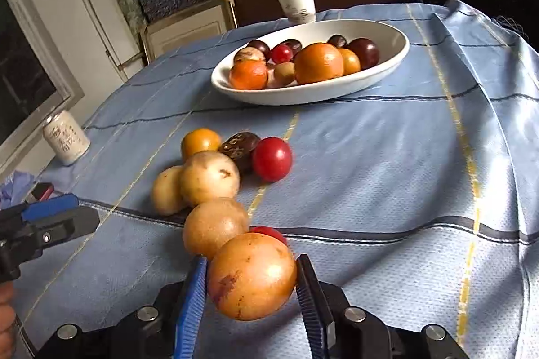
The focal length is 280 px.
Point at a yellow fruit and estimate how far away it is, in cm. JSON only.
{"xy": [251, 276], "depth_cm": 10.5}
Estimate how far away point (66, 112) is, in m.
0.383
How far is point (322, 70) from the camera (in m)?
0.220
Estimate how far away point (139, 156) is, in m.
0.325
